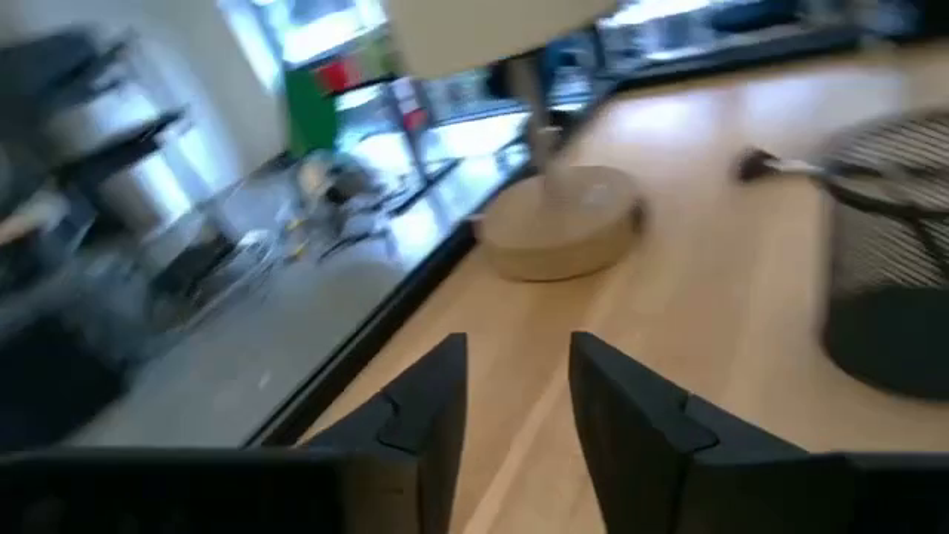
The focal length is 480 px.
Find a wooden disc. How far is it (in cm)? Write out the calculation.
Location: (564, 239)
Edge pixels: (482, 248), (644, 201)
Apparent span = sqrt((644 - 482)^2 + (248 - 201)^2) = 169 px
Physical span ≈ 13.4 cm
Distance = focal length * physical span / apparent span = 480 * 13.4 / 169 = 38.1 cm
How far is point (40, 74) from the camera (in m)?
2.364
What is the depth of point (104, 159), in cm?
268.5
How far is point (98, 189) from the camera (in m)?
2.729
